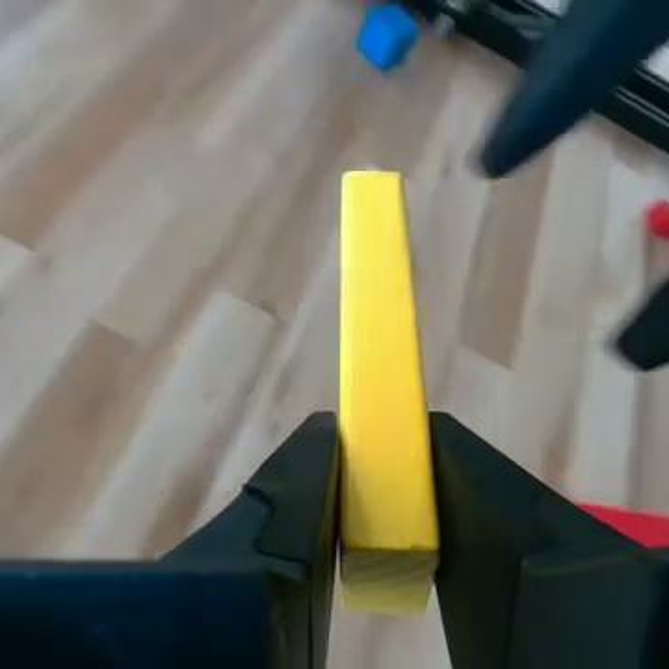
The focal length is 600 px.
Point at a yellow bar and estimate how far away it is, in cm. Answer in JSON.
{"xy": [389, 508], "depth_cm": 8.6}
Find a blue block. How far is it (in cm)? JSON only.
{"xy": [389, 34], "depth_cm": 44.2}
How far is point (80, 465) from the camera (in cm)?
26.2
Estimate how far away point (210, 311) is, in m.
0.318
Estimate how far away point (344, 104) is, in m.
0.429
